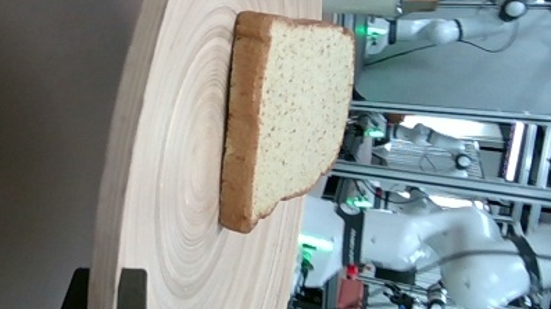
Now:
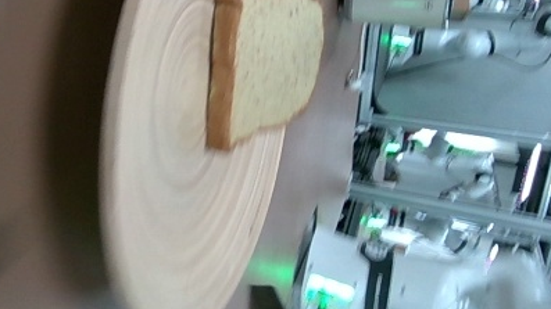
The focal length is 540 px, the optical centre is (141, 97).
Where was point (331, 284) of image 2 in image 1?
[311, 240]
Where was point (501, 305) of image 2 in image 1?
[455, 245]
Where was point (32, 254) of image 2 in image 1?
[94, 154]
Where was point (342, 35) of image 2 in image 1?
hidden
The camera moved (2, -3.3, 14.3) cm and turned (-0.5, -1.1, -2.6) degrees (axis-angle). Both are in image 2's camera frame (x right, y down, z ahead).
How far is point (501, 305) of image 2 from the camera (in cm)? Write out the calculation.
Match in image 1: (455, 245)
Lens distortion: small
Corrected for the turn = (455, 245) rotated by (0.5, 1.1, 2.6) degrees = (461, 256)
Shift in y = 256 − 305 = -49 px
Pixels from centre = 256 − 97 = 159 px
Depth = (focal length × move down − pixels from centre × move ahead) ÷ shift = (540 × (-3.3) − 159 × 14.3) ÷ (-49) = (-1782 − 2273.7) ÷ (-49) = -4055.7 ÷ (-49) = 82.8 cm
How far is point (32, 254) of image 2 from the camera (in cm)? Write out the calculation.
Match in image 1: (94, 154)
Lens distortion: small
Corrected for the turn = (94, 154) rotated by (0.5, 1.1, 2.6) degrees = (102, 147)
Shift in y = 147 − 254 = -107 px
Pixels from centre = 147 − 97 = 50 px
Depth = (focal length × move down − pixels from centre × move ahead) ÷ shift = (540 × (-3.3) − 50 × 14.3) ÷ (-107) = (-1782 − 715) ÷ (-107) = -2497 ÷ (-107) = 23.3 cm
